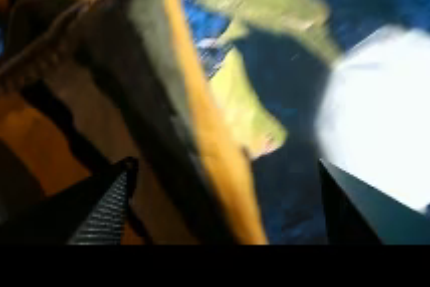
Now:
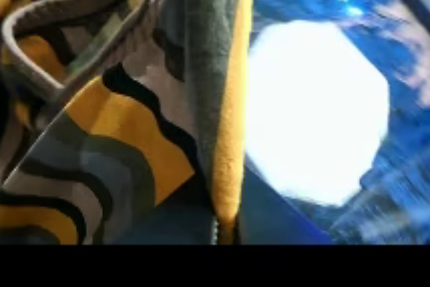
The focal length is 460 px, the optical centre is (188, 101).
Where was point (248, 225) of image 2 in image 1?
on the gripper
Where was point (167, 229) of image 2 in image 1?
on the gripper
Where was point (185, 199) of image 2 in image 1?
on the gripper
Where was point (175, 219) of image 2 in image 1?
on the gripper
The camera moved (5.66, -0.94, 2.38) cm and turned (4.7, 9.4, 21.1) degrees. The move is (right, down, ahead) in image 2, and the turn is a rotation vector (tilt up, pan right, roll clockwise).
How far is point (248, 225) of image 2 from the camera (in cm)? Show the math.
In image 1: it moves with the camera, so can't triangulate
Depth ≈ 11.9 cm
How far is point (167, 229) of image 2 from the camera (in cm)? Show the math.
In image 1: it moves with the camera, so can't triangulate
Depth ≈ 10.9 cm
